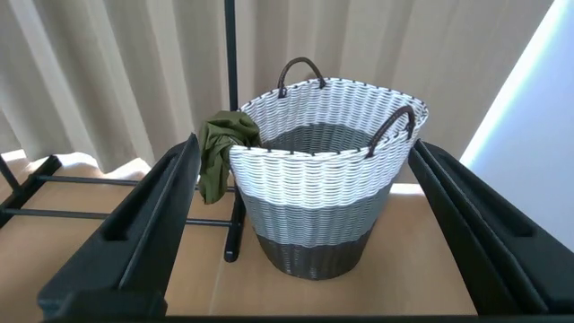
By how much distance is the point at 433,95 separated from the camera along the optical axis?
916mm

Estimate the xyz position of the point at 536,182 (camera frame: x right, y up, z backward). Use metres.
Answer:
(0.651, -0.056, -0.753)

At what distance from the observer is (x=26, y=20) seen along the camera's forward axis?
767 mm

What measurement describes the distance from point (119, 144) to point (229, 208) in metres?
0.47

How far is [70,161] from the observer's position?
1031 millimetres

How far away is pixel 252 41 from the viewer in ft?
2.77

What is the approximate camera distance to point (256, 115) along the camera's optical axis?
723mm

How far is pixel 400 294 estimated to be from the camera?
78.1 centimetres

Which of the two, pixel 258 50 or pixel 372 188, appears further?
pixel 258 50

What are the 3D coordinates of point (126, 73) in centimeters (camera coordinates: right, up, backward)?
(-49.3, 27.2, -89.5)

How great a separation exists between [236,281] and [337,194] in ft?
1.30

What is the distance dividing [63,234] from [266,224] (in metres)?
0.62

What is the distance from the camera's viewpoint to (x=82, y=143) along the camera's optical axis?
1.01 metres

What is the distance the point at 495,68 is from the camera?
2.765ft

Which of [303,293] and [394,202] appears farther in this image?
[394,202]

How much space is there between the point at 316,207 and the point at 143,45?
66.8cm

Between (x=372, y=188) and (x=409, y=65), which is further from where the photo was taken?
(x=409, y=65)

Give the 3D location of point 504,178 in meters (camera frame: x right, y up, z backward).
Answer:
(0.647, -0.053, -0.860)

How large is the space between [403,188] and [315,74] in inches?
21.08

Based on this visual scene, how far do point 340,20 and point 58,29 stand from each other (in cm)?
77.9

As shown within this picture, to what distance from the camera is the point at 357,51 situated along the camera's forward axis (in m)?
0.85
